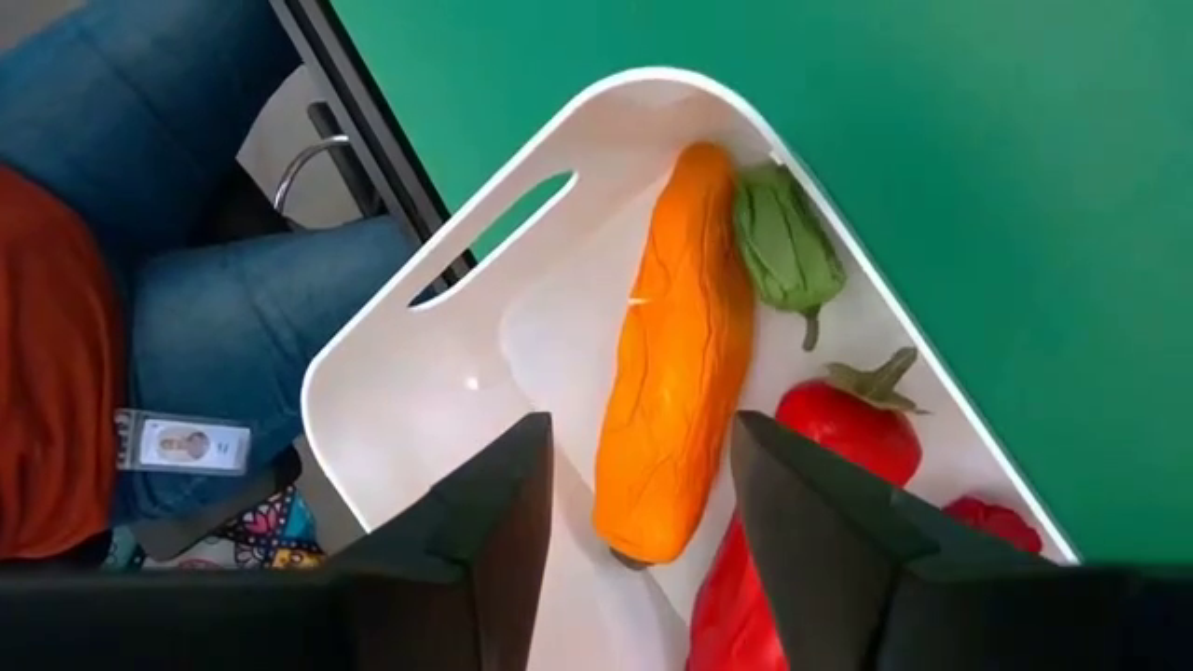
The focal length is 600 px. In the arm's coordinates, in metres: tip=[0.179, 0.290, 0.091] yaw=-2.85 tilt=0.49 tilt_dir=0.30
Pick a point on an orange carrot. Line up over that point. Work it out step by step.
Orange carrot: at (675, 355)
Spot straight below the gripper: (757, 316)
Gap right in the image ≈ -0.017 m
Gap up in the image ≈ -0.008 m
Image right, in the arm's axes = (cos(yaw), sin(yaw)) = (cos(-2.85), sin(-2.85)) = (-0.958, -0.287)
Image up, in the arm's axes = (-sin(yaw), cos(yaw)) = (0.287, -0.958)
Move = gap right * image right + gap up * image up = -0.017 * (-0.958, -0.287) + (-0.008) * (0.287, -0.958) = (0.014, 0.013) m
New position = tip + move = (0.179, 0.290) + (0.014, 0.013) = (0.193, 0.303) m
Length of the move = sqrt(0.014^2 + 0.013^2) = 0.019 m
Lined up before the move (within 0.02 m)? 0.019 < 0.02, so yes
